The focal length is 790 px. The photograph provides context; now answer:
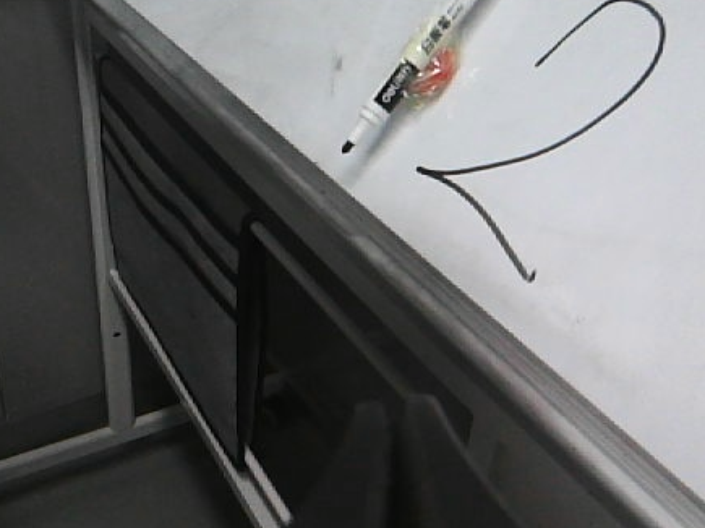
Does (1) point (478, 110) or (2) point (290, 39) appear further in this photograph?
(2) point (290, 39)

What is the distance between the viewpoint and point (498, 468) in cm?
40.1

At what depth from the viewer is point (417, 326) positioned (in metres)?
0.377

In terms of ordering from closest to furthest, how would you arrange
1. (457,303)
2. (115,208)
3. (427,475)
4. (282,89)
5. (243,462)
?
(427,475)
(457,303)
(282,89)
(243,462)
(115,208)

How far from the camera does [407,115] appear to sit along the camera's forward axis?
429 mm

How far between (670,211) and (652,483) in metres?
0.108

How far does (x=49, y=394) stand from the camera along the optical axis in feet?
4.213

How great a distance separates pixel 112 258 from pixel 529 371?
36.30 inches

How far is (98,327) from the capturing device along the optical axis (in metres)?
1.248

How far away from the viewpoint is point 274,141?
494mm

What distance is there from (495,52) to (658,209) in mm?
136

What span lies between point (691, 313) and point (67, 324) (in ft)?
3.552

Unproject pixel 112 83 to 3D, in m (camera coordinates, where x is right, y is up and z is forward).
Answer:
(-0.261, 0.198, 0.886)

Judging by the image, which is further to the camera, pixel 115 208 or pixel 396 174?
pixel 115 208

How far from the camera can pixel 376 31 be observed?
0.474 metres

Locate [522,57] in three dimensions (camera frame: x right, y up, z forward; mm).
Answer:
(86, 104, 394)

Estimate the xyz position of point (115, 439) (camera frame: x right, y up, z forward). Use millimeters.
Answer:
(-395, -294, 1374)

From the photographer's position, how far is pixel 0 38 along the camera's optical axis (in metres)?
0.949

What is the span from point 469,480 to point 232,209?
23.39 inches

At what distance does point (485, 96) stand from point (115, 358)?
1008 millimetres

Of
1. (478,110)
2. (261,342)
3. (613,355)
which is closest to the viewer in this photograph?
(613,355)

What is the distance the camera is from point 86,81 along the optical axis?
0.983m

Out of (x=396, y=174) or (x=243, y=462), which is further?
(x=243, y=462)
